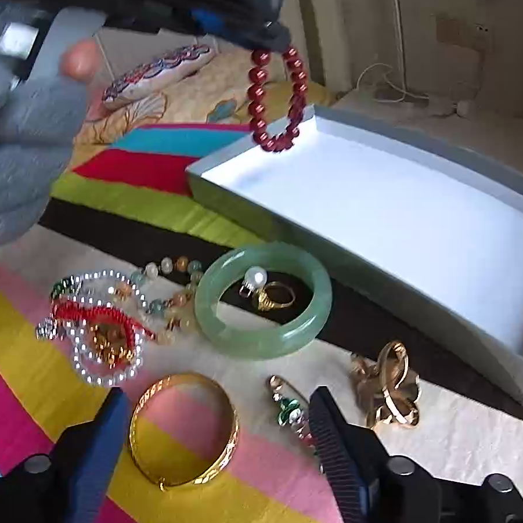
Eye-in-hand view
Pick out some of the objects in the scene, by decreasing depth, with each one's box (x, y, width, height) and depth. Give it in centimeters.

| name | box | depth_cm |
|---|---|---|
| patterned pillow | [103, 44, 113, 67] | 82.0 |
| multicolored bead bracelet | [129, 256, 74, 87] | 21.9 |
| red braided bracelet | [51, 300, 106, 41] | 21.3 |
| green jade bangle | [194, 243, 138, 116] | 17.4 |
| gold bangle | [129, 373, 110, 118] | 15.7 |

